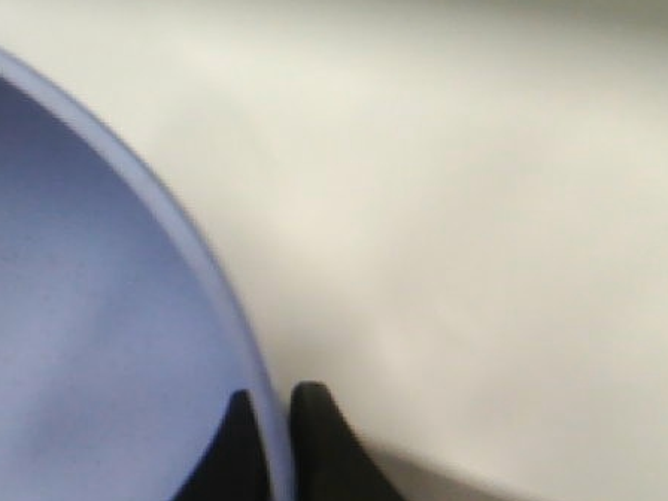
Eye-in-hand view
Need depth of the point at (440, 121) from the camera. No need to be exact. It's roughly 31 centimeters from the lens.
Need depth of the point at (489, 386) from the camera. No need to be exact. It's roughly 38 centimeters from the lens.
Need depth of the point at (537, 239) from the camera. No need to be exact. It's roughly 32 centimeters from the lens.
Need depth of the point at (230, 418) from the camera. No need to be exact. It's roughly 10 centimeters from the lens.
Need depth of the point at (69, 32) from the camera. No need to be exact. It's roughly 35 centimeters from the lens.
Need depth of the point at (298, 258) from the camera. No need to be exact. It's roughly 38 centimeters from the lens.
